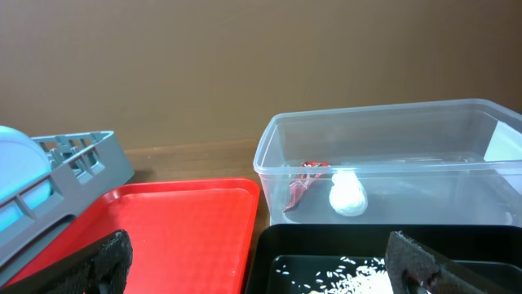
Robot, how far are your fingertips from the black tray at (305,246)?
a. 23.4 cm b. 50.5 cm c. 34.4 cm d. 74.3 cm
a
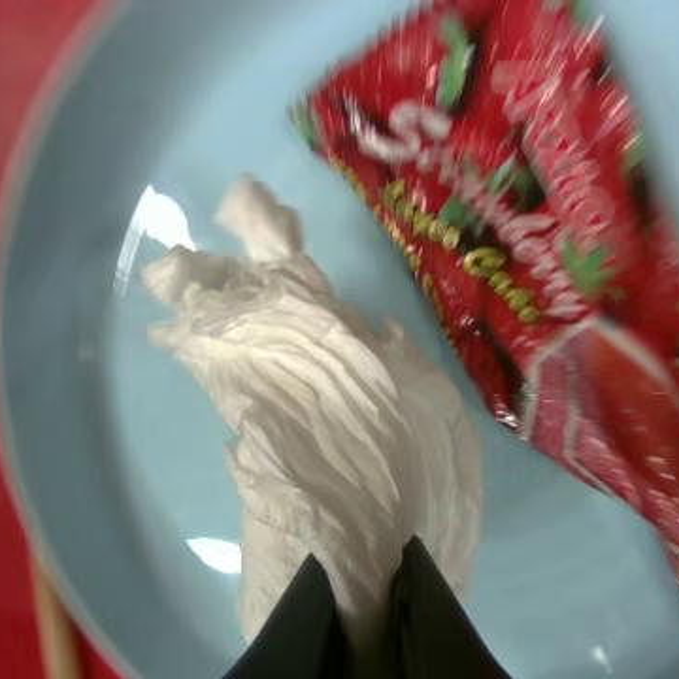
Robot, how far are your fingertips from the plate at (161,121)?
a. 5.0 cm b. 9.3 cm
b
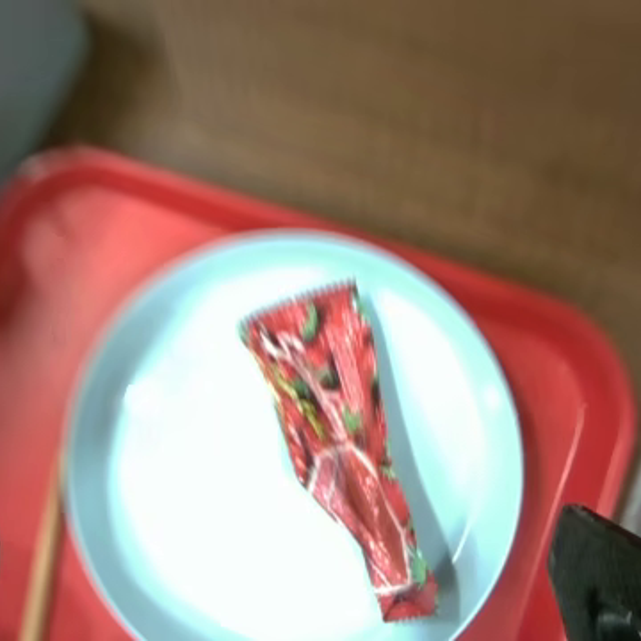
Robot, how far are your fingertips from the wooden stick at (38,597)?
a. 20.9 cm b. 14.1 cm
a
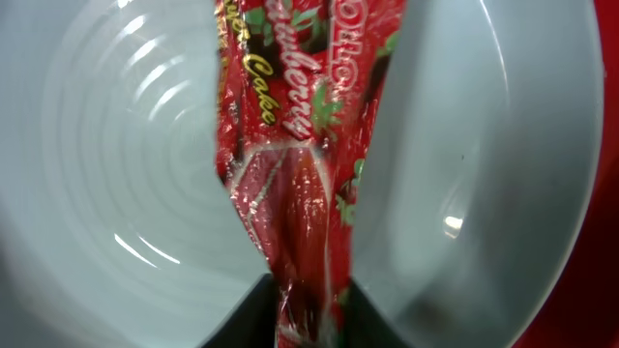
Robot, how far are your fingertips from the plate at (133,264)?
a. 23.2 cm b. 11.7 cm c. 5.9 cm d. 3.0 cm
c
